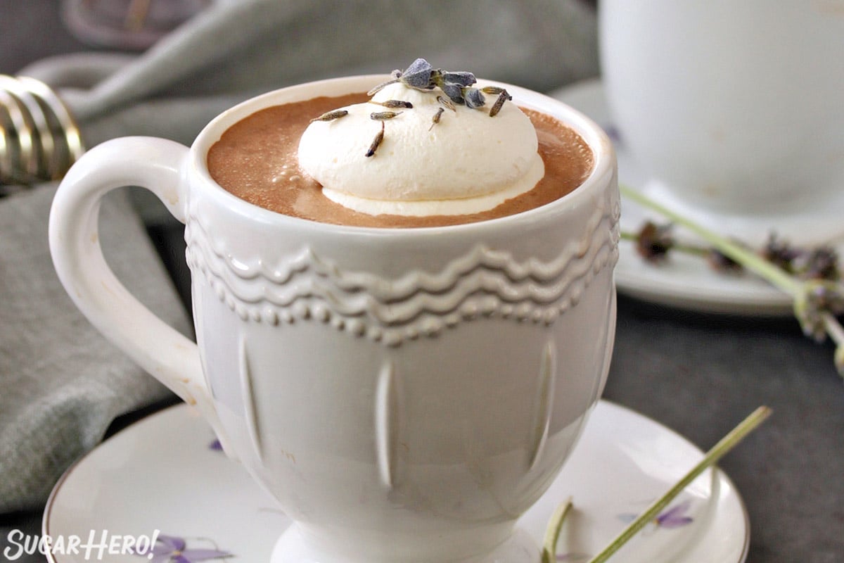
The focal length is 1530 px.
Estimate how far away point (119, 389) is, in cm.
38.6
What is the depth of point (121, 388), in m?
0.386
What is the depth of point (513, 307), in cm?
29.1
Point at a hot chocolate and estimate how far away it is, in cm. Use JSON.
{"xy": [302, 195], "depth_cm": 30.8}
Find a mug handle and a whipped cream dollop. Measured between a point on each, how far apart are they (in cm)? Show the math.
Mug handle: pixel (105, 283), depth ≈ 33.7 cm
Whipped cream dollop: pixel (422, 155), depth ≈ 29.9 cm
Offset across the image ≈ 7.4 cm
Depth offset = 33.7 - 29.9 = 3.8 cm
Straight-line distance = sqrt(offset across the image^2 + depth offset^2) = sqrt(7.4^2 + 3.8^2) = 8.3 cm
